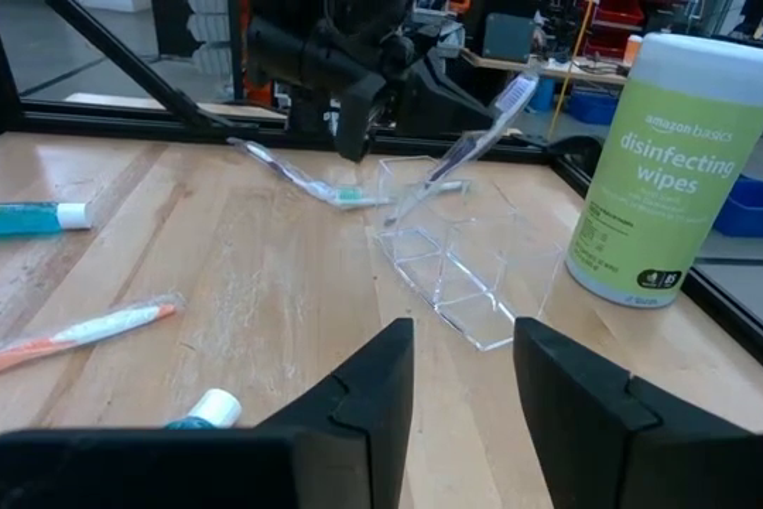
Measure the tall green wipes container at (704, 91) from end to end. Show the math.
True size ≈ 21.0 cm
Edge pixels: (618, 302), (724, 43)
Apparent size = √((724 − 618)² + (302 − 43)²) = 280 px
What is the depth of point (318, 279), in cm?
38.2
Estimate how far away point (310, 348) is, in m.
0.31
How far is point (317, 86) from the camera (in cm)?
36.3
